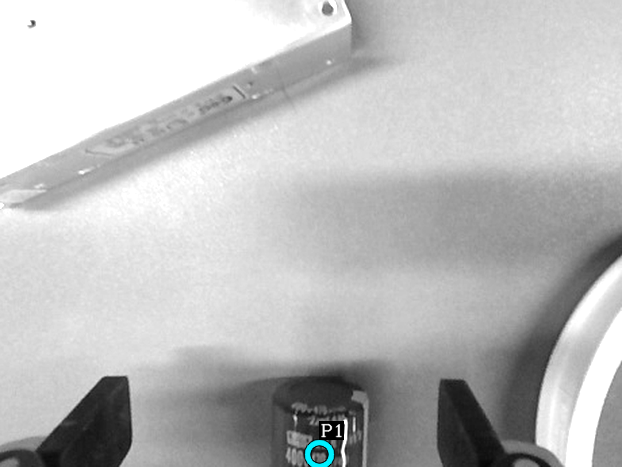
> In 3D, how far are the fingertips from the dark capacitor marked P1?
2.1cm.
